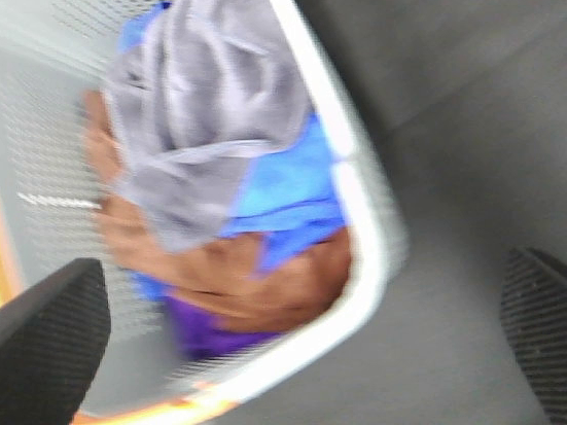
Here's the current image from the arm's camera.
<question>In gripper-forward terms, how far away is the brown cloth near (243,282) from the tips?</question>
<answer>~0.251 m</answer>
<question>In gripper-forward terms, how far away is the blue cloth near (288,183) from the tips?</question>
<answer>~0.291 m</answer>
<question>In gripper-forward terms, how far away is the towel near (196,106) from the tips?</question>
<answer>~0.335 m</answer>
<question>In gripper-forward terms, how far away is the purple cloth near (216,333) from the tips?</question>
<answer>~0.259 m</answer>
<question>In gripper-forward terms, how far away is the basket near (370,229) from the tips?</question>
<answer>~0.128 m</answer>
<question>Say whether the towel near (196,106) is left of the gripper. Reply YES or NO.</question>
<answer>YES</answer>
